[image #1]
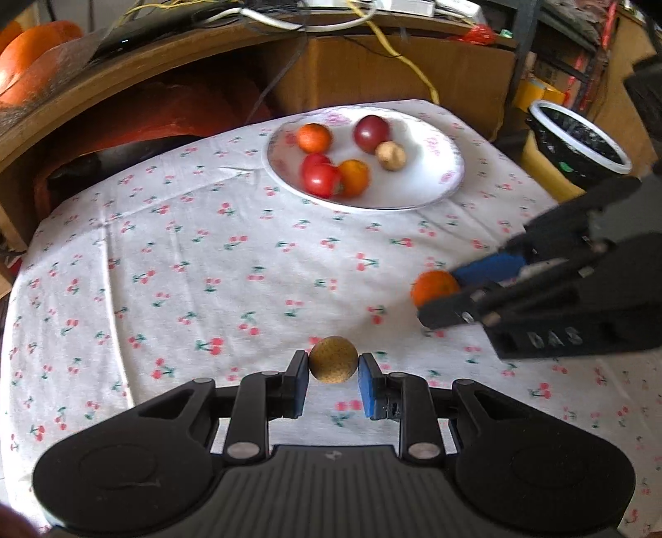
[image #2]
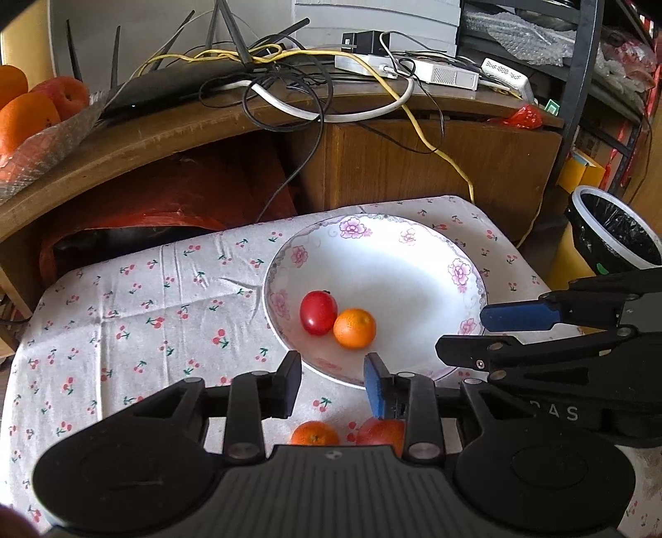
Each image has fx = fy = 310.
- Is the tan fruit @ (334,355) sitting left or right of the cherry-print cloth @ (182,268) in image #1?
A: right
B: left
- A
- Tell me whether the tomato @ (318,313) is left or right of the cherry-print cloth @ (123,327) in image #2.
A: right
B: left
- A
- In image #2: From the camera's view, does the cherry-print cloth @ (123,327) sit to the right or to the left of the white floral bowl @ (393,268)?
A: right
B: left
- B
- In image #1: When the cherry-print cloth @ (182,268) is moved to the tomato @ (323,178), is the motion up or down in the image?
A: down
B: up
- B
